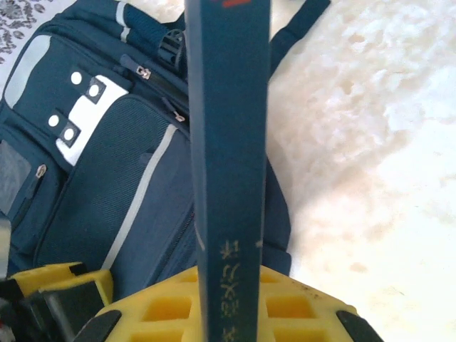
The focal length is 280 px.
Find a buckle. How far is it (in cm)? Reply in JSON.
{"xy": [172, 49], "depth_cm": 27.9}
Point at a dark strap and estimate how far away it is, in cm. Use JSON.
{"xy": [293, 32], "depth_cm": 28.8}
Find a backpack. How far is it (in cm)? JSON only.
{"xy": [97, 192], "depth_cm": 28.3}
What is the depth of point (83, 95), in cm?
32.1
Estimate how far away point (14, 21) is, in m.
0.45
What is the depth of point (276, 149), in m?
0.28
